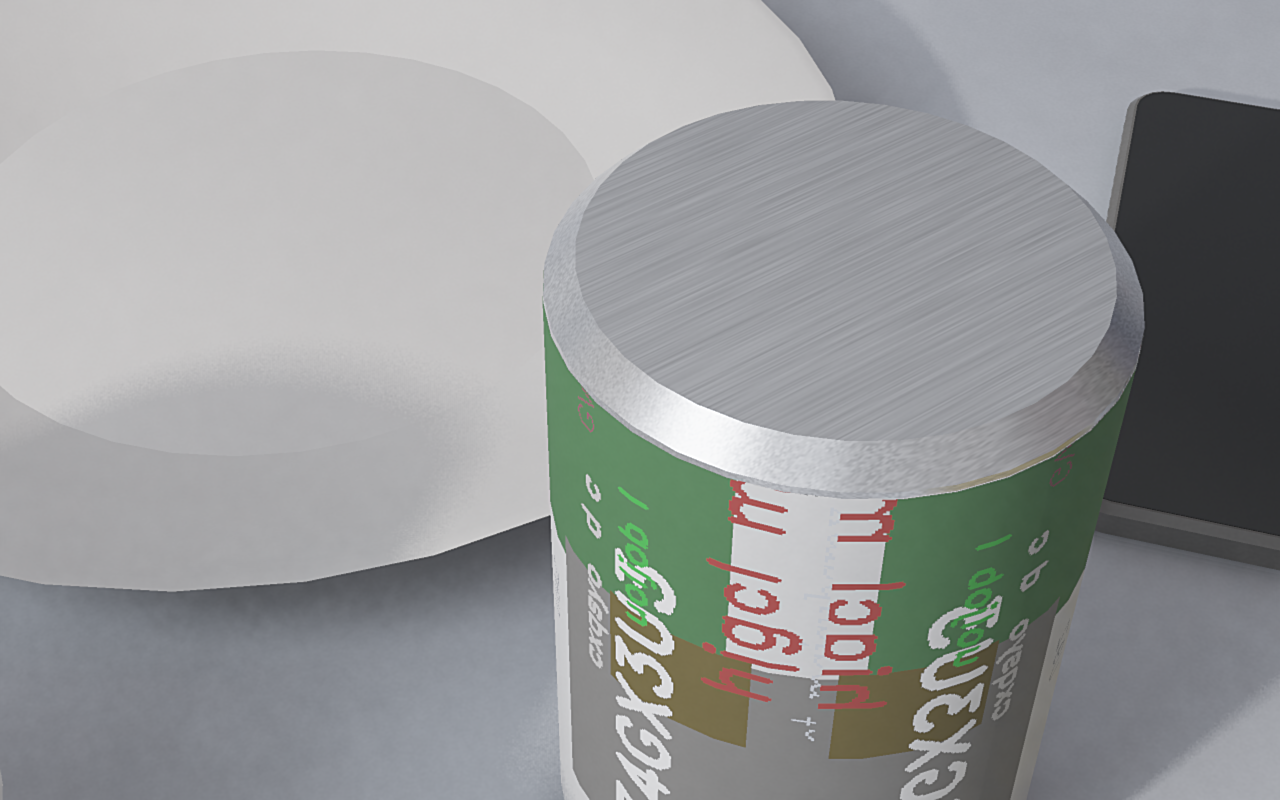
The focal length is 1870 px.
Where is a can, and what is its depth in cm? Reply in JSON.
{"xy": [824, 456], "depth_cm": 20.5}
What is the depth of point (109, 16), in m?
0.452
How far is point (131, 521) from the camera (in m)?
0.325
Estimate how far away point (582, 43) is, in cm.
44.4
